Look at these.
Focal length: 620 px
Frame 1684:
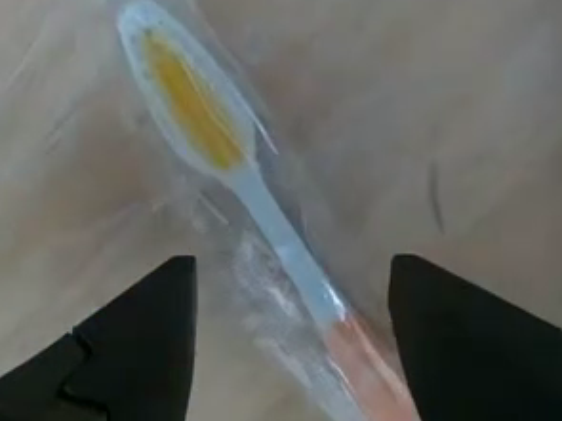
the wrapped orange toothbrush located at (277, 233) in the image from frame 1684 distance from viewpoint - 11 centimeters
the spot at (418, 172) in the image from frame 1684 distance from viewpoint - 11 centimeters
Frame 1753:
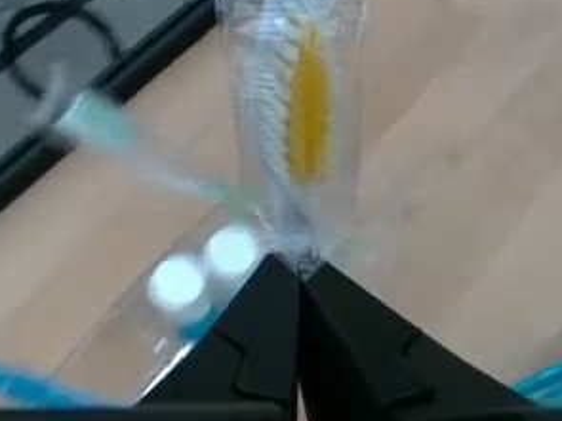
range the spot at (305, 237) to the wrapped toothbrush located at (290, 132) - 2 centimeters
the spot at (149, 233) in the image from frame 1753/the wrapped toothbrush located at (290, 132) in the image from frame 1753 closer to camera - The wrapped toothbrush located at (290, 132) in the image from frame 1753
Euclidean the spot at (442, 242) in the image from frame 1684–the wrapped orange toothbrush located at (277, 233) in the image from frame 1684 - 3 centimeters
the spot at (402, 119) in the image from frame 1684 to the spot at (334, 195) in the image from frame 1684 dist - 2 centimeters
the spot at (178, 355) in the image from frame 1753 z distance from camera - 33 centimeters
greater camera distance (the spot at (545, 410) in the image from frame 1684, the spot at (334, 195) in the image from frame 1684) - The spot at (334, 195) in the image from frame 1684
